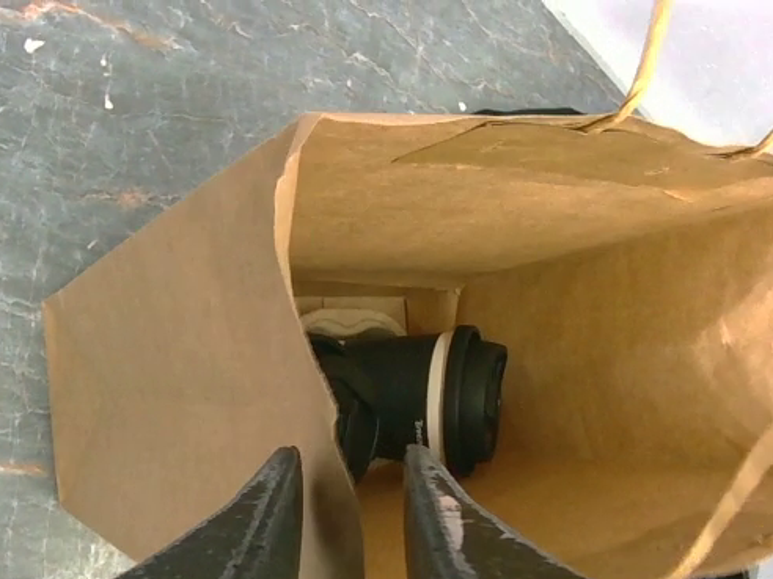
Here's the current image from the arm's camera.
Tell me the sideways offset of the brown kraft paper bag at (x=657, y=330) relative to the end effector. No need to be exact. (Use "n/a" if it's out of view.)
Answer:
Right 152 mm
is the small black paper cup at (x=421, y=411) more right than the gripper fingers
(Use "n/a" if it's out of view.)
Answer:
Yes
